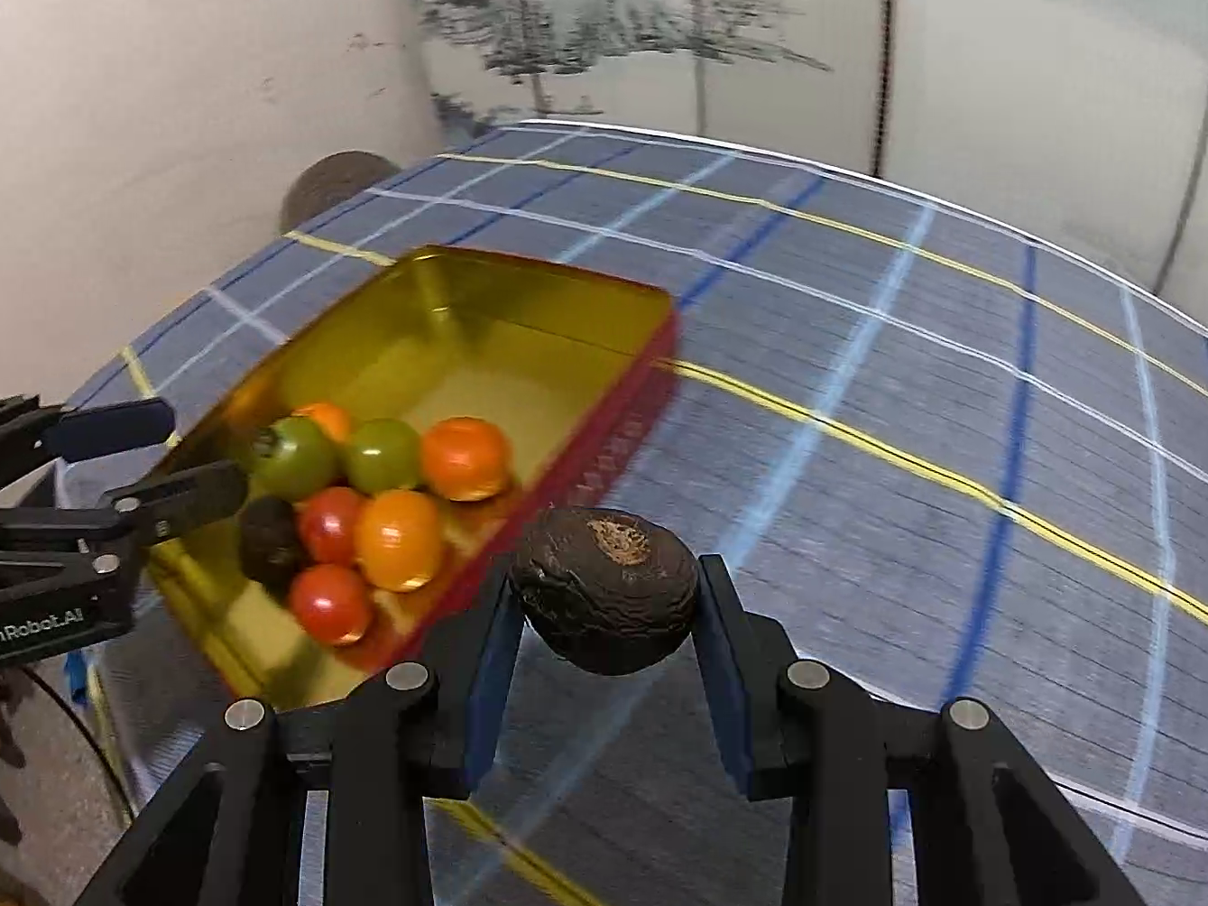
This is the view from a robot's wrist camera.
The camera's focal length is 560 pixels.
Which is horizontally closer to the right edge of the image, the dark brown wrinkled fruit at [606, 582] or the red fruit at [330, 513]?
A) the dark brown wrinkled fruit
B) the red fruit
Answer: A)
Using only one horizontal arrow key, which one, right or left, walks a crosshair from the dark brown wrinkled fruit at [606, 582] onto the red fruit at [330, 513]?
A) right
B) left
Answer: B)
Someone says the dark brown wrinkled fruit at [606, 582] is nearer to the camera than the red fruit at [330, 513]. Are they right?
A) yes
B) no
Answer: A)
